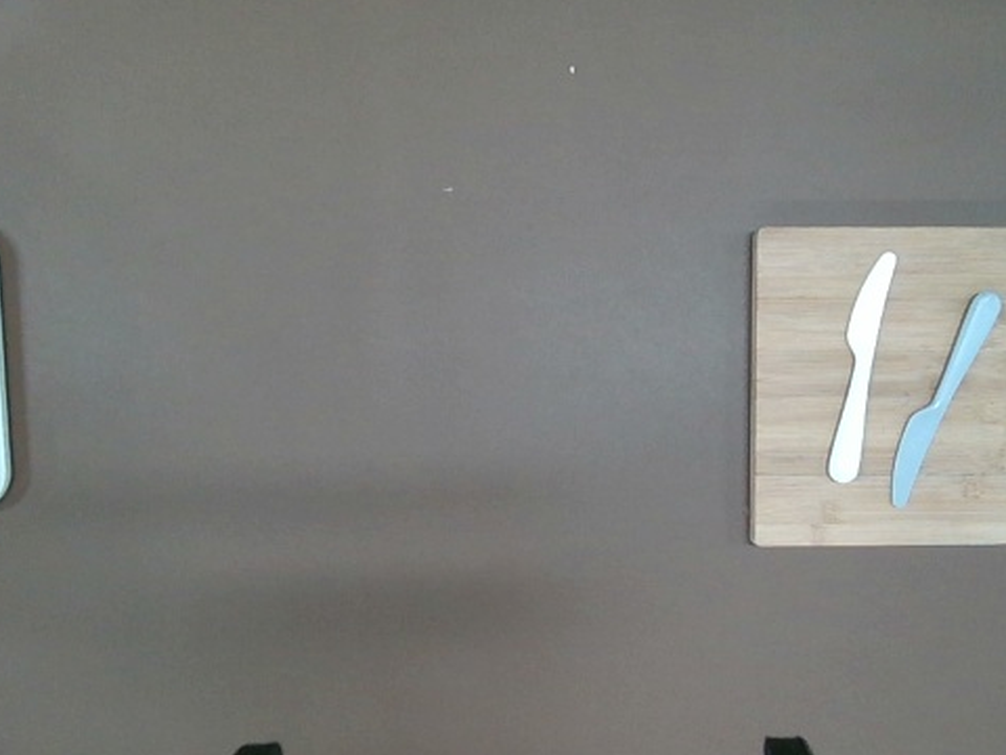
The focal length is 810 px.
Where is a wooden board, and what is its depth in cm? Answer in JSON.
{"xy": [1000, 481], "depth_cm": 61.3}
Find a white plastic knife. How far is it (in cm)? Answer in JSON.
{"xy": [864, 319], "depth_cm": 59.9}
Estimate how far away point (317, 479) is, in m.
0.619
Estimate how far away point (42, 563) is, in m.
0.621
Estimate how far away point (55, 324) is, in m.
0.607
